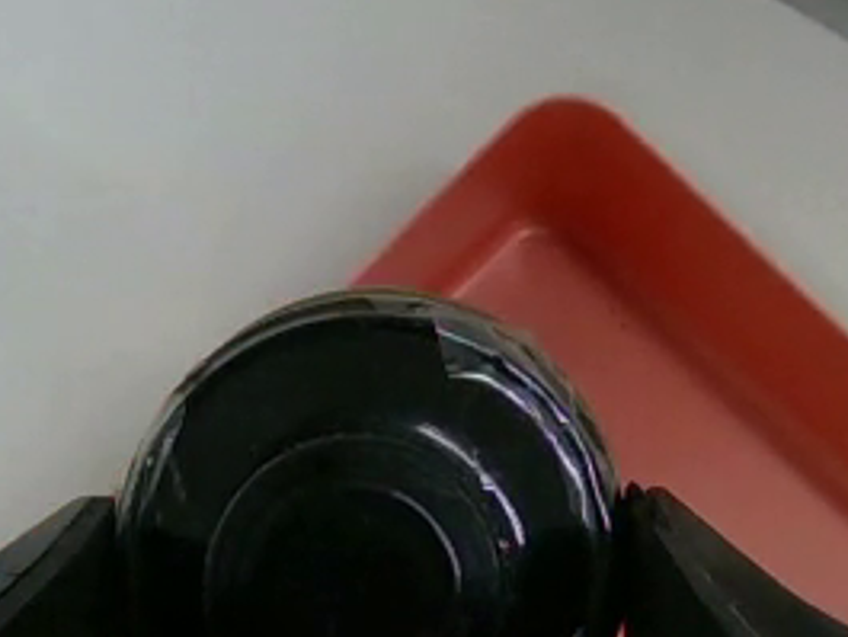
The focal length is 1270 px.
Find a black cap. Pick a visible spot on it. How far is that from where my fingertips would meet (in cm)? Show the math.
Where the fingertips would meet: pixel (377, 522), depth ≈ 14.9 cm
Black cap: pixel (369, 552), depth ≈ 12.7 cm
Ahead = object depth - fingertip depth = 12.7 - 14.9 = -2.2 cm
Right of the fingertips ≈ 0.0 cm
Down from the fingertips ≈ 0.0 cm
Distance = √(ahead² + right² + down²) = √((-2.2)² + 0.0² + 0.0²) = 2.2 cm
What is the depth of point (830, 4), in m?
0.34
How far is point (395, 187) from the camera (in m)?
0.32
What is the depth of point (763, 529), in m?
0.29
